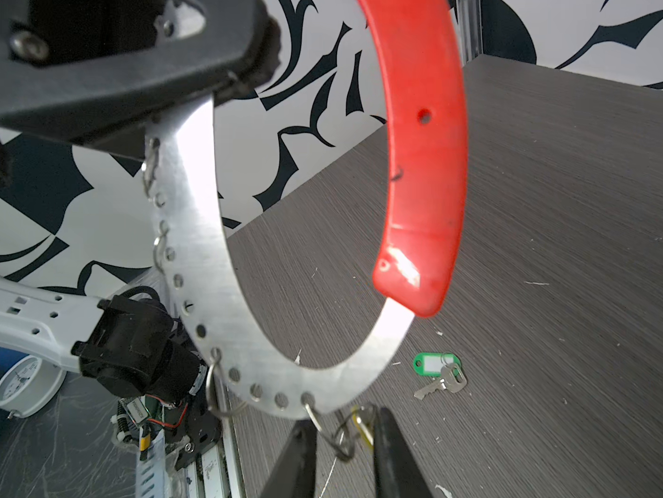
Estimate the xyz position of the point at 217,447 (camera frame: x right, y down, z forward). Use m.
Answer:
(-0.132, 0.217, 0.378)

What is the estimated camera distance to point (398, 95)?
7.5 cm

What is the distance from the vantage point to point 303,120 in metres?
0.649

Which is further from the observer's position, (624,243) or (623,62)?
(623,62)

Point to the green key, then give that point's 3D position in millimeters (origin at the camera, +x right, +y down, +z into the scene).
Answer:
(433,363), at (108, 113, 330)

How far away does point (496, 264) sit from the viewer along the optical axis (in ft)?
1.201

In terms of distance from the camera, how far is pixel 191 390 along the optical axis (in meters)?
0.429

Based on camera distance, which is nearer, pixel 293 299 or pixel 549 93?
pixel 293 299

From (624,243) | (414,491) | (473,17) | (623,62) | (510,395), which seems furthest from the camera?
(473,17)

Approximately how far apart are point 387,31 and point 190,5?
56mm

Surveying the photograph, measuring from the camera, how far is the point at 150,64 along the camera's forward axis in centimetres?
8.7

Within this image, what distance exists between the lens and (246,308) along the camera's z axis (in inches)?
3.76

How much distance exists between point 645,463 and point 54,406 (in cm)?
75.3

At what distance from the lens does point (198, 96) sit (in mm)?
91

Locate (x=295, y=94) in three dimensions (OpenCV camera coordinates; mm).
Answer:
(-70, -285, 617)

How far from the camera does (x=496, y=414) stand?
28.2 cm

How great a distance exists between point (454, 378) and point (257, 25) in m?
0.322

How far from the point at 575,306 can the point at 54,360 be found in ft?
1.736
